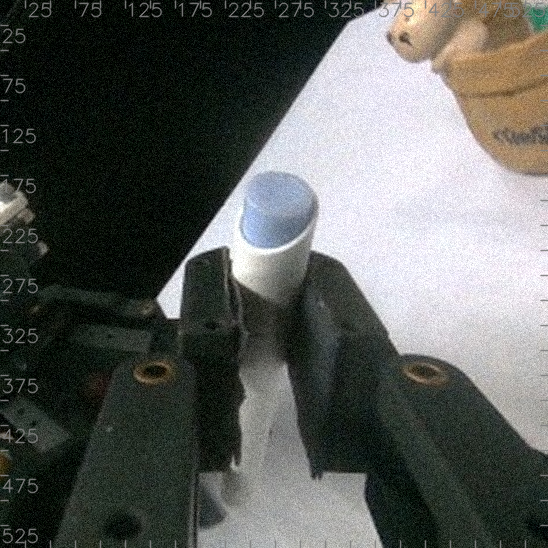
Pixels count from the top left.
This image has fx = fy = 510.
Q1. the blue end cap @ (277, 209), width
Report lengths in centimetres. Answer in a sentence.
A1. The real width of the blue end cap @ (277, 209) is roughly 1.2 cm.

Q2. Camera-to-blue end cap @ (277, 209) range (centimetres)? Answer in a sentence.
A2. The image puts the blue end cap @ (277, 209) at a depth of 8.1 cm.

